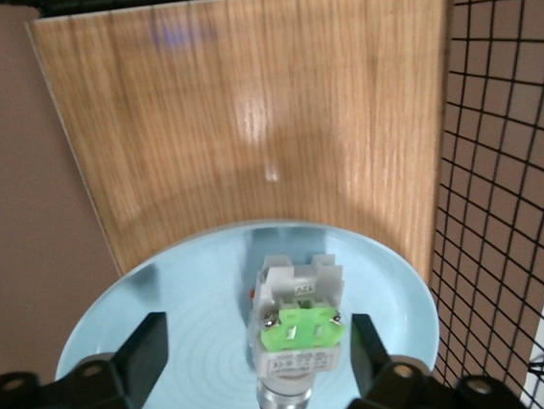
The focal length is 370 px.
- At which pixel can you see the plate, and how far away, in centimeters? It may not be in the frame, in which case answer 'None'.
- column 184, row 300, 17.4 cm
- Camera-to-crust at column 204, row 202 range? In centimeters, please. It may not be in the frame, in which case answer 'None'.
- None
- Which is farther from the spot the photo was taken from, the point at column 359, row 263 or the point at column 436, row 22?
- The point at column 359, row 263 is more distant.
